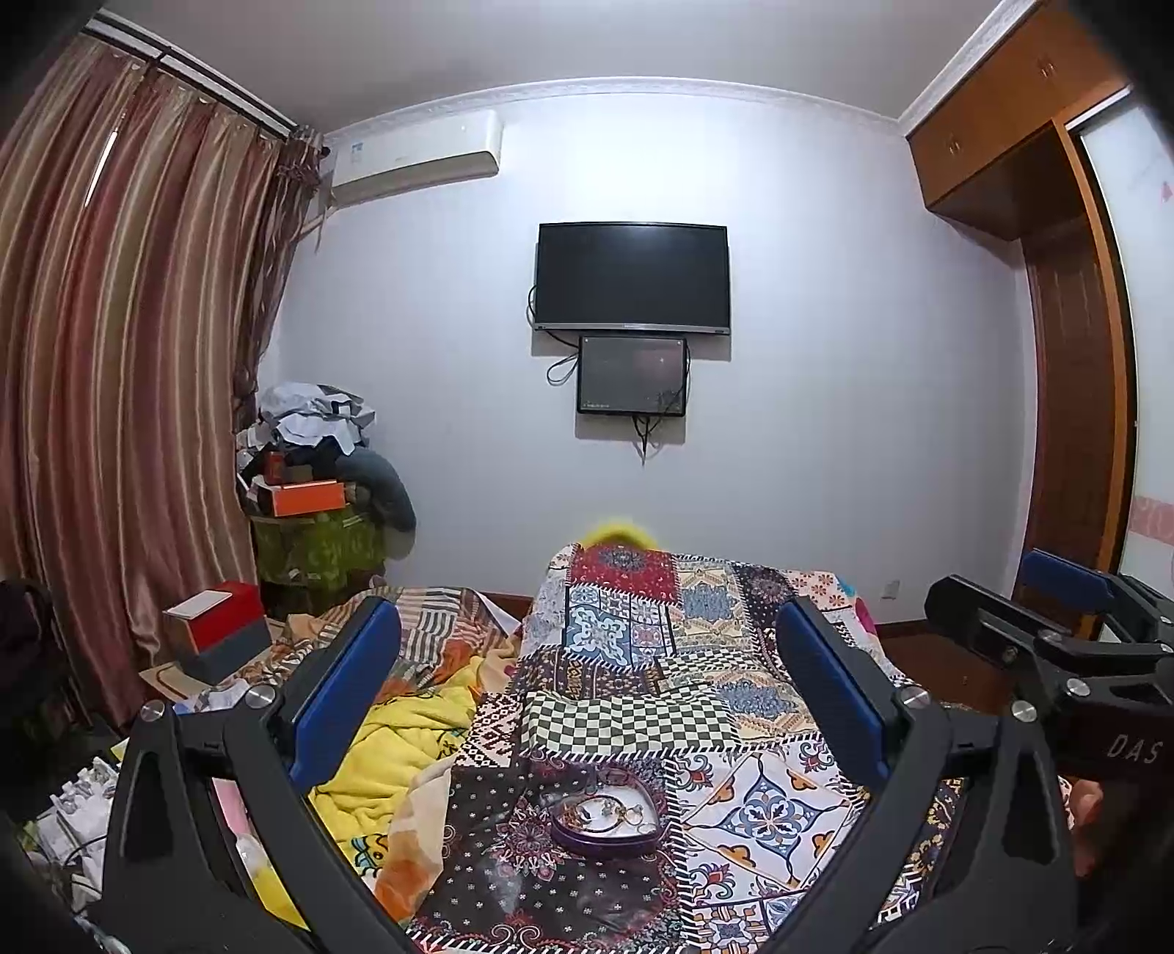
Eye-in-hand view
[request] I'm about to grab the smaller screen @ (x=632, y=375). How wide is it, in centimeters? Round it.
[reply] around 40 centimeters
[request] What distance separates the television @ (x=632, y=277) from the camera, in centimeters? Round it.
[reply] around 156 centimeters
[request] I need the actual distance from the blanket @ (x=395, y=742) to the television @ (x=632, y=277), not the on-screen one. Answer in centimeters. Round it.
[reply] around 158 centimeters
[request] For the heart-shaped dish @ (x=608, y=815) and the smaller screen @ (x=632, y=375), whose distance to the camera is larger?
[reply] the smaller screen
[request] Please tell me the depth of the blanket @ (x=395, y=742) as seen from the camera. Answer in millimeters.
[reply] around 476 millimeters
